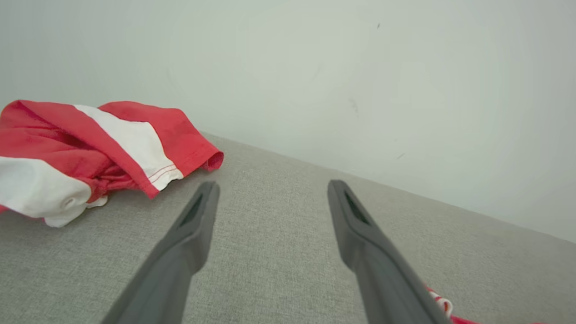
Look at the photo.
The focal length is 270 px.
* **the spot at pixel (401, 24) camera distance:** 55.2 centimeters
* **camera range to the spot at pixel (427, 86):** 61.1 centimeters
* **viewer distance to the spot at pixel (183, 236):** 7.7 centimeters
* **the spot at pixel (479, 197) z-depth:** 75.3 centimeters
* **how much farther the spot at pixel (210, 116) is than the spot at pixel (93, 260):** 43.5 centimeters
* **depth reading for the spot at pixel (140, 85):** 59.4 centimeters
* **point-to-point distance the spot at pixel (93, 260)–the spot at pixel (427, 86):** 65.6 centimeters
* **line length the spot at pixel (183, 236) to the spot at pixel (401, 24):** 61.6 centimeters
